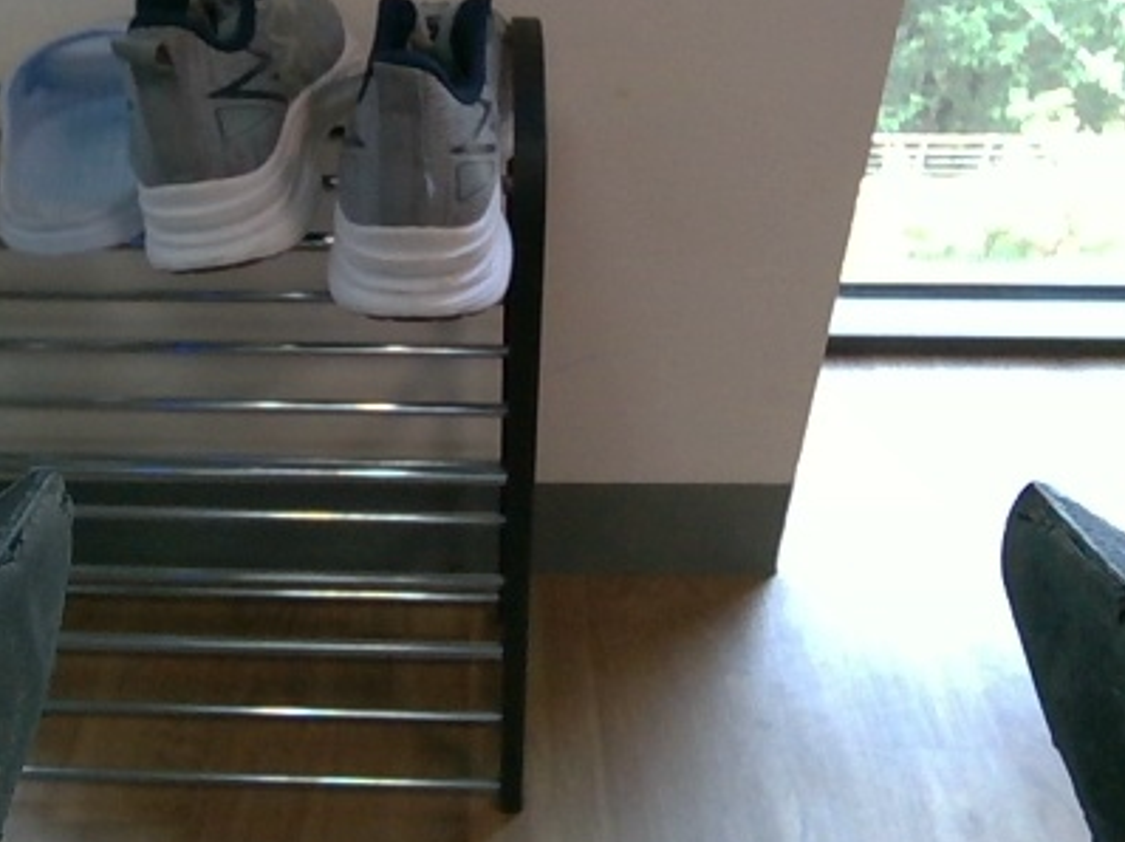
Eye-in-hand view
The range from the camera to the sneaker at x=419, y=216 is 49 cm.
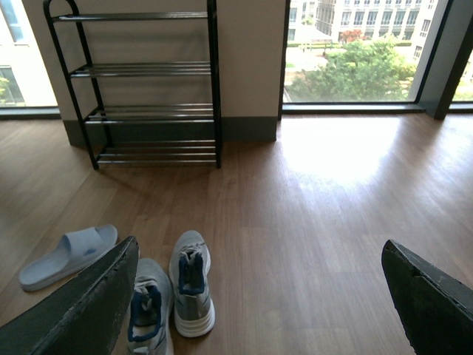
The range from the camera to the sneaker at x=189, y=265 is 55 cm.
